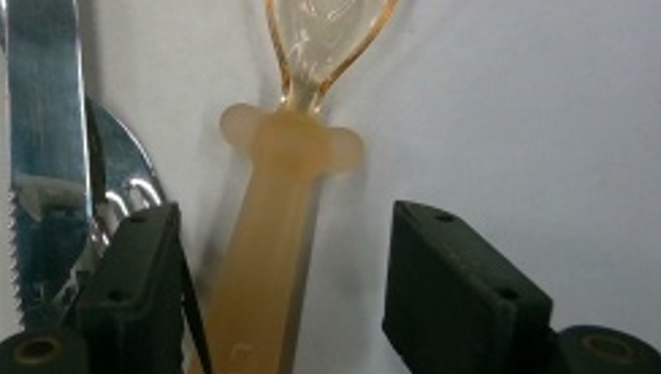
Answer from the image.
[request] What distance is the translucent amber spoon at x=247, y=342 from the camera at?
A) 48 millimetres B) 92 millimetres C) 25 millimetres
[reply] B
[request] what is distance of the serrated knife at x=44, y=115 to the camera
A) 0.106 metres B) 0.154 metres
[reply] A
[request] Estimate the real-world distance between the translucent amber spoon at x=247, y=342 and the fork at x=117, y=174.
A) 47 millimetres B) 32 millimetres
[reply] A
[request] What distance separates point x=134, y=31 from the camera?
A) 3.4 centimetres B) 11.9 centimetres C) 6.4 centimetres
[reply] B
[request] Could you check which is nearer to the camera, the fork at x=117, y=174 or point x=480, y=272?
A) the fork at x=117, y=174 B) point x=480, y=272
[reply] B
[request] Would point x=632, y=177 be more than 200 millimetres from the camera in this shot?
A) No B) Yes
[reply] A
